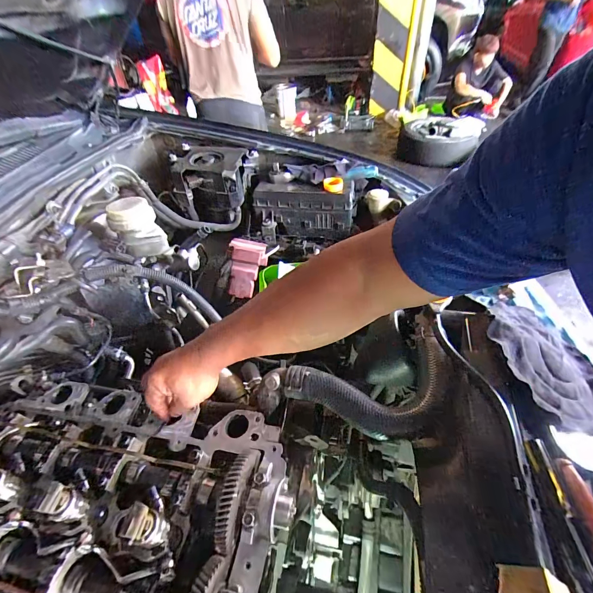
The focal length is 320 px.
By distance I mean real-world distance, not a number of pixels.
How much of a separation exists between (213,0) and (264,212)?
1490 mm

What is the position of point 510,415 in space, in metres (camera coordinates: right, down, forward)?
(0.241, 0.134, 0.358)

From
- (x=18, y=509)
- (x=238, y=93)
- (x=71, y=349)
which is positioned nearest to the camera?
(x=18, y=509)

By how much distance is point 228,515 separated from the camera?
1.140 ft

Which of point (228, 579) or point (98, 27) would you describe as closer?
point (228, 579)

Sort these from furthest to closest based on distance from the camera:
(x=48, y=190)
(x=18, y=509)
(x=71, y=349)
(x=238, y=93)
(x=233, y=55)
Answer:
(x=238, y=93), (x=233, y=55), (x=71, y=349), (x=48, y=190), (x=18, y=509)

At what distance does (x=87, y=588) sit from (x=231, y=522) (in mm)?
157

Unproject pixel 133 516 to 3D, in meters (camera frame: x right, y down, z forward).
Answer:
(-0.148, 0.200, 0.288)

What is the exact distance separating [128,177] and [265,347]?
21.90 inches

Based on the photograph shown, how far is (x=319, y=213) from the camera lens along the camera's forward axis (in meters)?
0.708

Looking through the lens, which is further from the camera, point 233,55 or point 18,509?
point 233,55

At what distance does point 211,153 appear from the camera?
74.4cm

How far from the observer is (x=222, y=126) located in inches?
29.75

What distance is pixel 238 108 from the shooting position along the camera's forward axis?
2.086m

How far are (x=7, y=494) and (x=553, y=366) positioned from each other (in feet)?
2.192

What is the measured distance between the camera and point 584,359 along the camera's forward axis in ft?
1.495

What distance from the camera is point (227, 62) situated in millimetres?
1556

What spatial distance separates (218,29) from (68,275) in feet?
5.863

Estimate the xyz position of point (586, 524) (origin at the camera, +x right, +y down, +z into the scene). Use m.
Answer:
(0.265, 0.209, 0.290)

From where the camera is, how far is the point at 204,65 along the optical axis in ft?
5.850

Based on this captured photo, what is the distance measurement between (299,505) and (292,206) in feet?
1.860

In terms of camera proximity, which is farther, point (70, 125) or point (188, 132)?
point (188, 132)

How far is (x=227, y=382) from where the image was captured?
0.526 meters
